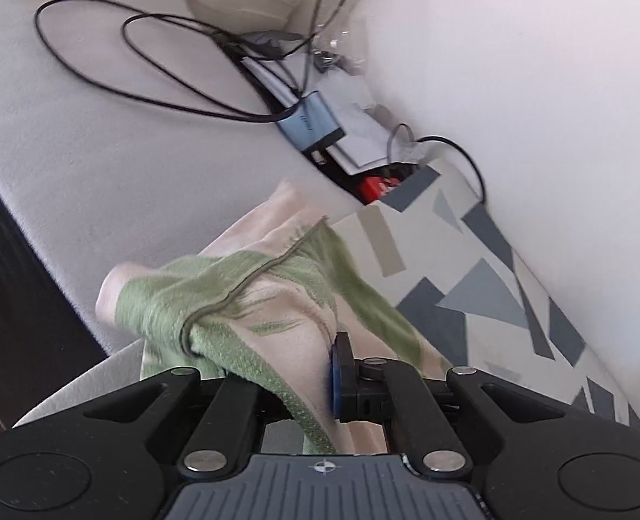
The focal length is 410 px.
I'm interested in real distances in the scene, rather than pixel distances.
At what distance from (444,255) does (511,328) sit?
0.115 metres

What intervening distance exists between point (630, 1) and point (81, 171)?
63.6cm

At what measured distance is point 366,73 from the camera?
22.78 inches

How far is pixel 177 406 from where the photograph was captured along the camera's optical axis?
79 millimetres

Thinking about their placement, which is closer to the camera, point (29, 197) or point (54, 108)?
point (29, 197)

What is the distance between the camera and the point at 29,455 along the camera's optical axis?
52mm

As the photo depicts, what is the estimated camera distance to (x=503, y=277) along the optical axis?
0.487 metres

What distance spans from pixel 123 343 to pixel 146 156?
0.127 meters

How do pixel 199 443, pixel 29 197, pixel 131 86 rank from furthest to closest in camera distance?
pixel 131 86
pixel 29 197
pixel 199 443

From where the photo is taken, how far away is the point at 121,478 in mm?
52

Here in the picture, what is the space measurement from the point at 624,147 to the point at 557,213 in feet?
0.468

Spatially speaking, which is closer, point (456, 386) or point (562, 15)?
point (456, 386)

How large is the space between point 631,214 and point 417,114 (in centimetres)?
35.5

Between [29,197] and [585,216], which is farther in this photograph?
[585,216]

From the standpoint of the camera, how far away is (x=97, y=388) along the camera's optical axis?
5.75 inches

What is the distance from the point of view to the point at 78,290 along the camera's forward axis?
0.538 ft

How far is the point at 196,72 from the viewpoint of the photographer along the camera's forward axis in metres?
0.343

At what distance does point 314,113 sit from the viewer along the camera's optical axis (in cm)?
41.4

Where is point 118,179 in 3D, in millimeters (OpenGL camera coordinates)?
(-117, 45, -212)

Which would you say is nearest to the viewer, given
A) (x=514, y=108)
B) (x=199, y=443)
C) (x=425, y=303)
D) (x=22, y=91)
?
(x=199, y=443)

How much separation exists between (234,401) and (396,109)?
1.886 feet

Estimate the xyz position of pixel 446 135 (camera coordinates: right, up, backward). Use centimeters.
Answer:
(18.6, 18.1, -55.9)

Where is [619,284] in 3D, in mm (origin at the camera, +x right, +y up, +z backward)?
(453, -42, -497)
